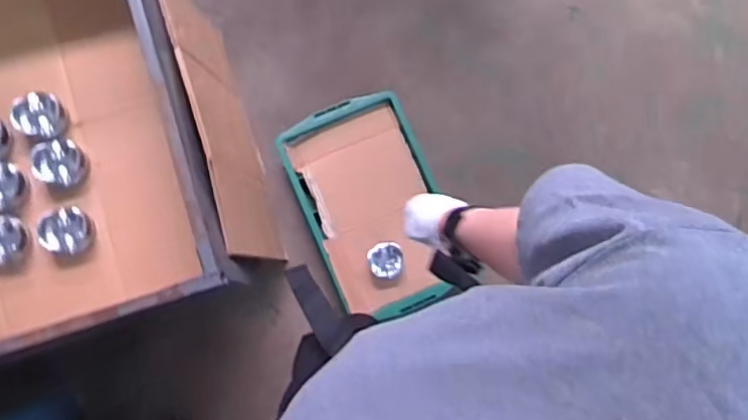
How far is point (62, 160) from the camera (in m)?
1.152
